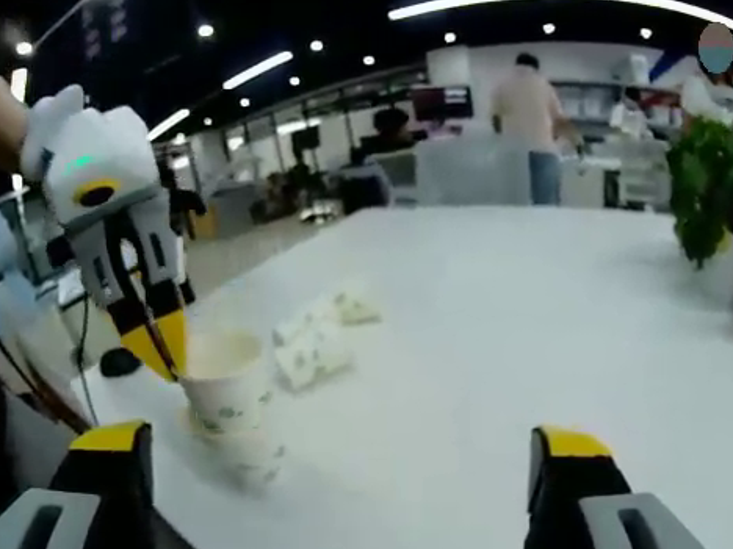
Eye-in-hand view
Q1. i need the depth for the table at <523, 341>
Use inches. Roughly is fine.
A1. About 15 inches.

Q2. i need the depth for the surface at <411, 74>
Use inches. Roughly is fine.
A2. About 187 inches.

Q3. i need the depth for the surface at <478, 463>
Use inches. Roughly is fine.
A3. About 10 inches.

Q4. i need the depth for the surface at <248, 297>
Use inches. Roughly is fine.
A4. About 27 inches.

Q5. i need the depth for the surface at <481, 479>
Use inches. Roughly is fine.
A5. About 9 inches.

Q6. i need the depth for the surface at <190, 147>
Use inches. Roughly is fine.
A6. About 199 inches.

